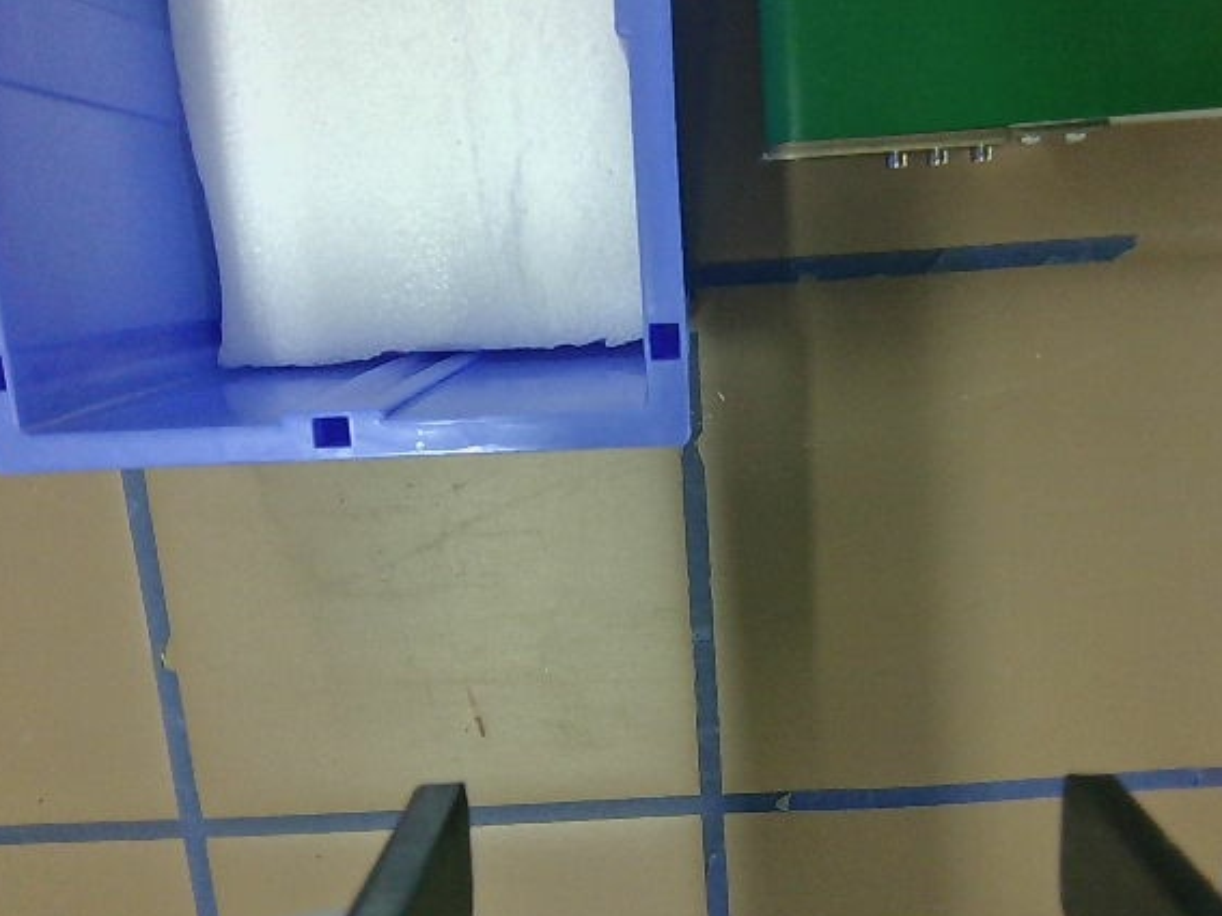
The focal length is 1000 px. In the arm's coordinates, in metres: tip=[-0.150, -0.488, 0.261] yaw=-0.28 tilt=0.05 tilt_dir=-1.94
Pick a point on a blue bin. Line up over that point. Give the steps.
Blue bin: at (102, 287)
Where the gripper would land: (716, 483)
Offset right in the picture ≈ -0.201 m
Offset up in the picture ≈ 0.086 m
Picture right, in the arm's axes = (cos(yaw), sin(yaw)) = (cos(-0.28), sin(-0.28)) = (0.961, -0.276)
Picture up, in the arm's axes = (-sin(yaw), cos(yaw)) = (0.276, 0.961)
Move = offset right × picture right + offset up × picture up = -0.201 × (0.961, -0.276) + 0.086 × (0.276, 0.961) = (-0.169, 0.138) m
Target = tip + move = (-0.150, -0.488) + (-0.169, 0.138) = (-0.319, -0.350) m
Distance to move = √((-0.169)² + 0.138²) = 0.218 m
Lined up before the move (within 0.02 m)? 0.218 ≥ 0.02, so no
